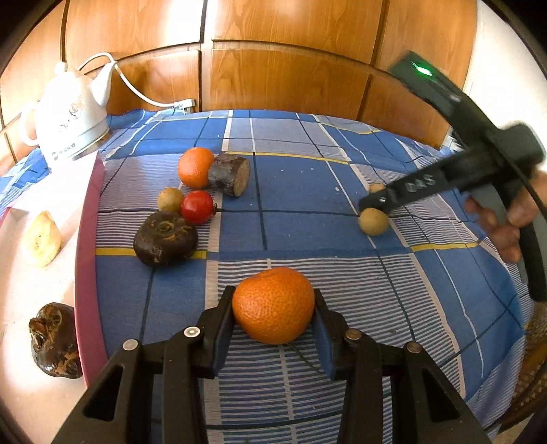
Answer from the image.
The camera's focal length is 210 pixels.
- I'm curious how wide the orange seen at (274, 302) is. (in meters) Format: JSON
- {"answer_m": 0.039}
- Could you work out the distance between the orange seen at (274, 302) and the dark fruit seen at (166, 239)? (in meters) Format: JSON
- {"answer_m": 0.073}
